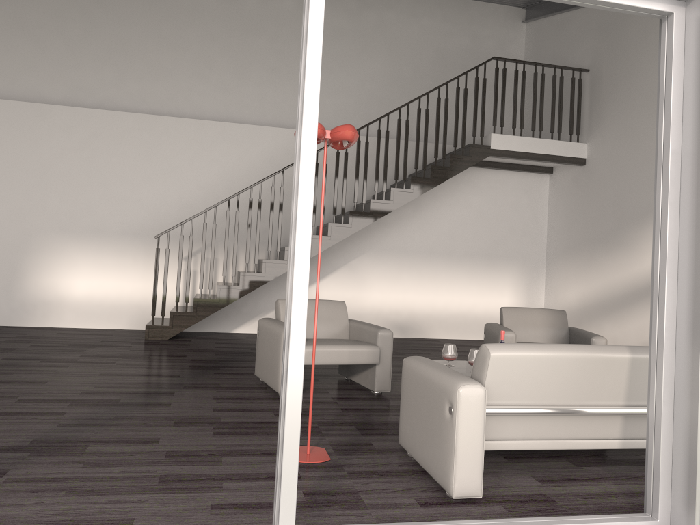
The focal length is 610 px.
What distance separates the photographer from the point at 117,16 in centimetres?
938

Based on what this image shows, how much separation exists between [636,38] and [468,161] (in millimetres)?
2636

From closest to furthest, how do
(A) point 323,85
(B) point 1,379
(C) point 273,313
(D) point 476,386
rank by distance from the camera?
(D) point 476,386, (B) point 1,379, (C) point 273,313, (A) point 323,85

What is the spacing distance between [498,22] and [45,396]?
9458mm

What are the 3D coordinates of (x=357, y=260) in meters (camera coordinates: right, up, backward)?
(0.11, -0.31, -9.04)

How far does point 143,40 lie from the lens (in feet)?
31.0

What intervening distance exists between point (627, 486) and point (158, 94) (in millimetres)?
8530

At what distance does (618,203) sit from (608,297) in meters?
1.26

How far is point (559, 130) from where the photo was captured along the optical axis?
873cm

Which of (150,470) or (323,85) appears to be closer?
(150,470)

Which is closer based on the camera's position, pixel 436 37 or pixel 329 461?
pixel 329 461

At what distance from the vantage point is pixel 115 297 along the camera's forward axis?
8304 millimetres

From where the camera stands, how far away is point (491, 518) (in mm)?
2564

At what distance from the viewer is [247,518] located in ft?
7.98

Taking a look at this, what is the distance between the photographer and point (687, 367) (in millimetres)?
2415

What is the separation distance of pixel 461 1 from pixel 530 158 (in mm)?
3678

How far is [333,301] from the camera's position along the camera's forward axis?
5.53 metres

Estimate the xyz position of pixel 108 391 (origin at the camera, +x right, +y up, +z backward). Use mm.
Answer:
(-1810, -1141, -4537)

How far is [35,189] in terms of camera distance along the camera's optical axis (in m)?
8.12

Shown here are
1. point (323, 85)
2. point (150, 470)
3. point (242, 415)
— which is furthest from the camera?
point (323, 85)

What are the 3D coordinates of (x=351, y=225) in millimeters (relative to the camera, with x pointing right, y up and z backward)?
(23, 183, -8014)

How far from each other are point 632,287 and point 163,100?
23.9 feet

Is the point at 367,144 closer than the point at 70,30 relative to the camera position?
Yes
